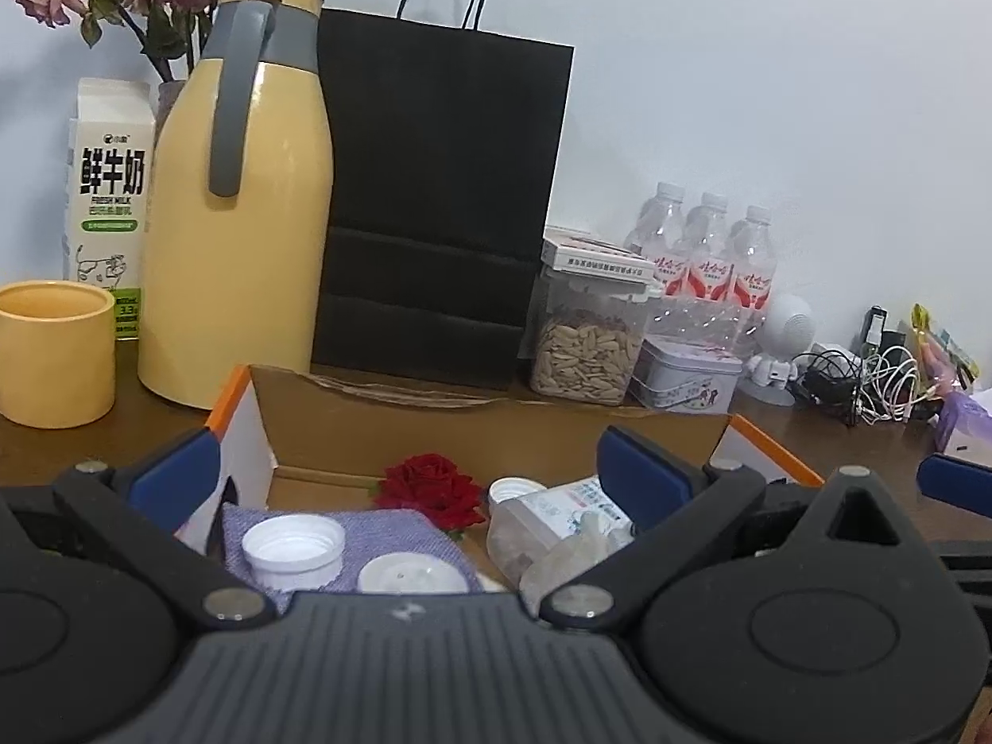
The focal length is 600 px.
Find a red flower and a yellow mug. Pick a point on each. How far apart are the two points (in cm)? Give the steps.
Red flower: at (428, 482), depth ≈ 30.7 cm
Yellow mug: at (48, 331), depth ≈ 31.7 cm
Gap across the image ≈ 24.5 cm
Depth gap = 31.7 − 30.7 = 1.0 cm
Total distance = √(gap across the image² + depth gap²) = √(24.5² + 1.0²) = 24.5 cm
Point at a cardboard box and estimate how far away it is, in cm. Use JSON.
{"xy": [287, 439], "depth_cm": 33.8}
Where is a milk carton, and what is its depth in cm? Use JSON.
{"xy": [110, 134], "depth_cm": 44.9}
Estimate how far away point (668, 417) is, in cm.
35.7
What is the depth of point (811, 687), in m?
0.037
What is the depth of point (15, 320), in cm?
30.8
